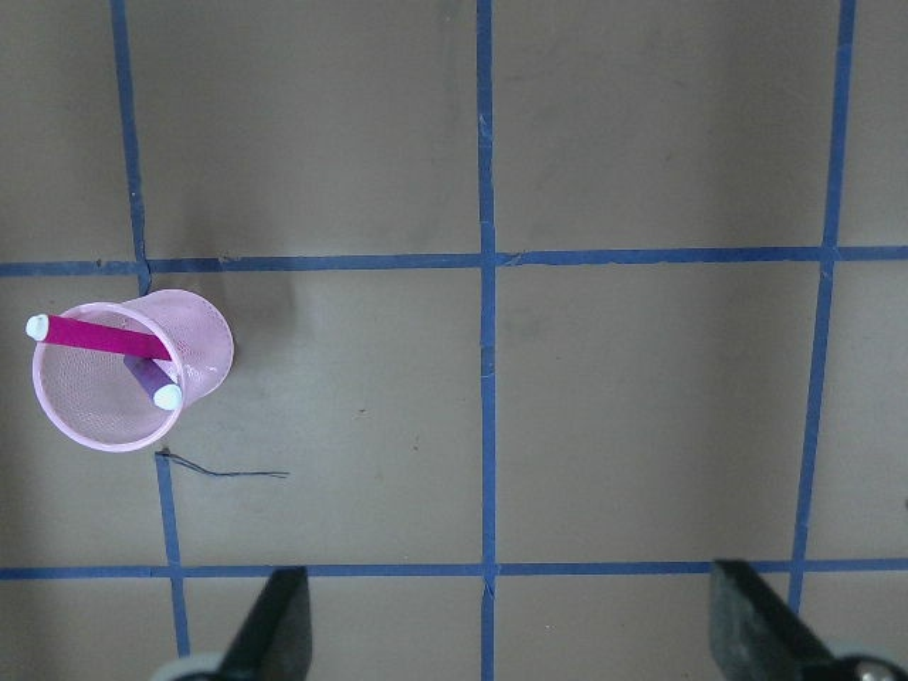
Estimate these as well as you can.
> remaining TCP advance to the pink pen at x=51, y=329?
0.203m
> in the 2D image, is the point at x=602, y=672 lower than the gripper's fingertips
yes
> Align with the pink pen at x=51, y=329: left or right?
left
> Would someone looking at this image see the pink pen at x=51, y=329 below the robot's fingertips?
no
